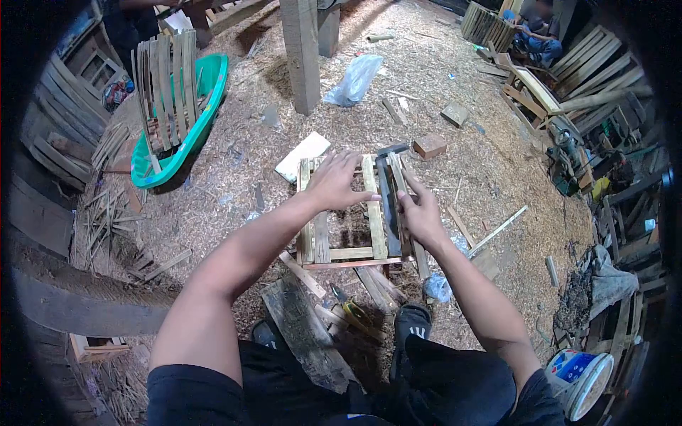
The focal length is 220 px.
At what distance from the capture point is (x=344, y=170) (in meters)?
0.424

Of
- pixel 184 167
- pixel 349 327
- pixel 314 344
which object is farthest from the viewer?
pixel 184 167

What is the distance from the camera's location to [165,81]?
381 millimetres

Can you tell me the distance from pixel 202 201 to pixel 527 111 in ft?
5.743

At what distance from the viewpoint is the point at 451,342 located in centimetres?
57.1

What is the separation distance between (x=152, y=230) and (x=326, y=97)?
0.852 meters

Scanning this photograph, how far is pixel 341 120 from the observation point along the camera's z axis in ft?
2.505

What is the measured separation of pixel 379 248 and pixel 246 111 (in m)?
0.757

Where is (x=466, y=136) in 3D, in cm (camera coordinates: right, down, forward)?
(54.6, -37.3, 81.5)

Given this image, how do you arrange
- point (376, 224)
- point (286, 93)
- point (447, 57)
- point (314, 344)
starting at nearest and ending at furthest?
1. point (376, 224)
2. point (314, 344)
3. point (286, 93)
4. point (447, 57)

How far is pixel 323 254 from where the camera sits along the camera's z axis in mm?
412

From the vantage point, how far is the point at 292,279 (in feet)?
1.862

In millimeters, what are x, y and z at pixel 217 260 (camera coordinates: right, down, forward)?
(-162, 52, 242)

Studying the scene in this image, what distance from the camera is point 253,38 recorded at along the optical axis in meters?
0.832

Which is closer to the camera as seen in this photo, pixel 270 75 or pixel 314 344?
pixel 314 344

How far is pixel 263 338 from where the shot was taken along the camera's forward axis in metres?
0.536

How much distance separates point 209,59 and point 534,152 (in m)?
1.664

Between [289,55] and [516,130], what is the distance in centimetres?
117.1

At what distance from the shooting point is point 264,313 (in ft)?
1.907

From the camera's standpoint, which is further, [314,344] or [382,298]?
[382,298]

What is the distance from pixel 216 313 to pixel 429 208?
0.351m

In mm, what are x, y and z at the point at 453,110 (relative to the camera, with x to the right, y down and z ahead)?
(508, -510, 830)
